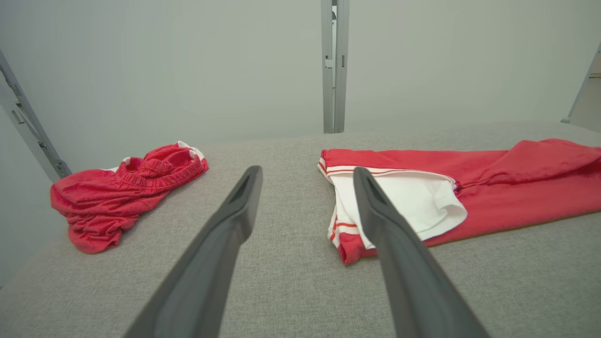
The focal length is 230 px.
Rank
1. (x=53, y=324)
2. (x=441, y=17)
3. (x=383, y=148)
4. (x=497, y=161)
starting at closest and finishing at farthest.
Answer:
(x=53, y=324), (x=497, y=161), (x=383, y=148), (x=441, y=17)

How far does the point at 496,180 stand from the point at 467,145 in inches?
5.59

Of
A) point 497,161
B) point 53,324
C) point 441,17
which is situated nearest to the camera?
point 53,324

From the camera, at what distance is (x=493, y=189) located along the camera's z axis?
0.289 meters

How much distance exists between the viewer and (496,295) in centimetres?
19.6

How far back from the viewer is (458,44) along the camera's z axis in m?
0.721

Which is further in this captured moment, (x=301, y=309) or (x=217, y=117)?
(x=217, y=117)

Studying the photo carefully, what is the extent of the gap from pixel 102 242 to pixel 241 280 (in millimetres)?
186

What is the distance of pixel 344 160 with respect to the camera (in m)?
0.334

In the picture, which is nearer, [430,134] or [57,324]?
[57,324]

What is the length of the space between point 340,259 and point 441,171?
18.6cm

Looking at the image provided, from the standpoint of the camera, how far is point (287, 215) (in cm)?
28.9

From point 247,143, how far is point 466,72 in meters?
0.784

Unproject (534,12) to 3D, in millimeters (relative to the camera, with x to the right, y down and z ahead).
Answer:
(753, -478, 681)

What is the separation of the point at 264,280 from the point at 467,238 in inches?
8.69

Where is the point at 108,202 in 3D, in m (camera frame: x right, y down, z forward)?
(-0.238, 0.051, 0.278)

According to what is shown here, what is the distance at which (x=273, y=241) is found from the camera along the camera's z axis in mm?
258

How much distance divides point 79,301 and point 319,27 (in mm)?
767

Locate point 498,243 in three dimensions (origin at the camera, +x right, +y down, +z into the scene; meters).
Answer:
(0.212, 0.088, 0.235)

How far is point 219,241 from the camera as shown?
2.69 inches

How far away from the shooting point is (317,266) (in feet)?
0.755

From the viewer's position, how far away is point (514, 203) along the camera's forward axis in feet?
0.876

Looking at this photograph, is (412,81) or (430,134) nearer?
(430,134)
